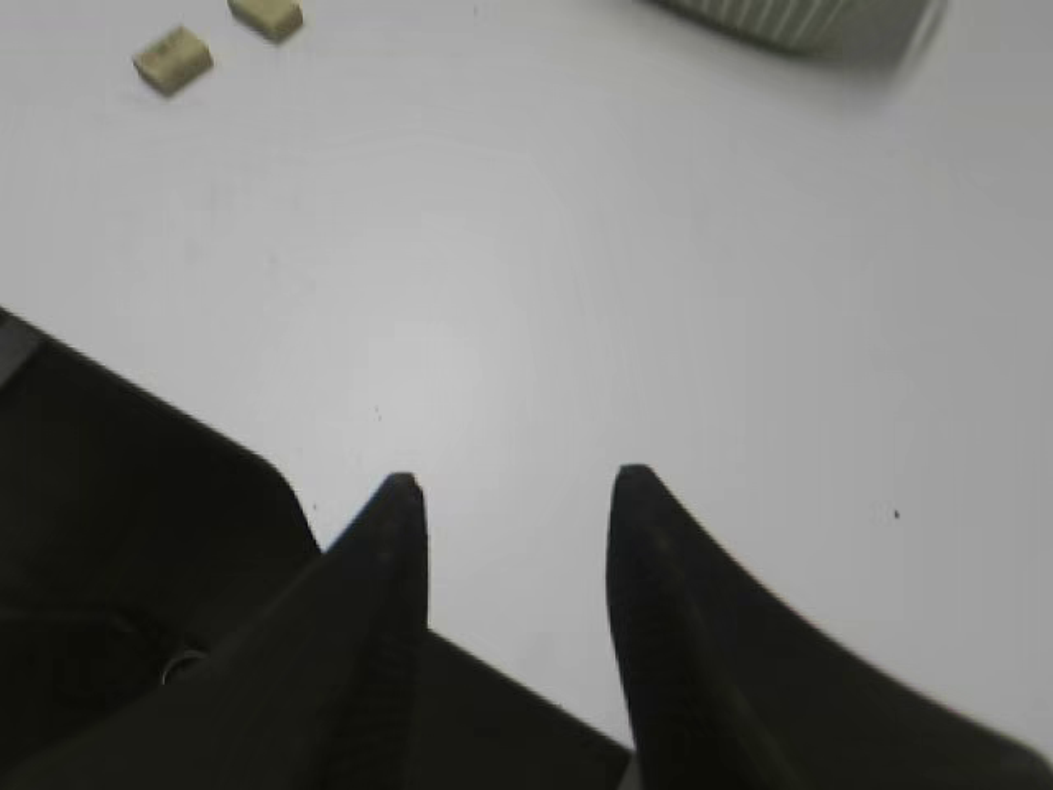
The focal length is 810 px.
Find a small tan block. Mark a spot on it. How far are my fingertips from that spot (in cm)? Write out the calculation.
Where the fingertips would meet: pixel (521, 534), depth ≈ 12.1 cm
Small tan block: pixel (176, 58), depth ≈ 39.8 cm
Ahead = object depth - fingertip depth = 39.8 - 12.1 = 27.7 cm
Right of the fingertips ≈ -17.1 cm
Down from the fingertips ≈ -17.5 cm
Straight-line distance = √(ahead² + right² + down²) = √(27.7² + (-17.1)² + (-17.5)²) = 37.0 cm
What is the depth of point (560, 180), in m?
0.40
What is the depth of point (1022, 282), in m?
0.39
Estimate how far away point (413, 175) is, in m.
0.39
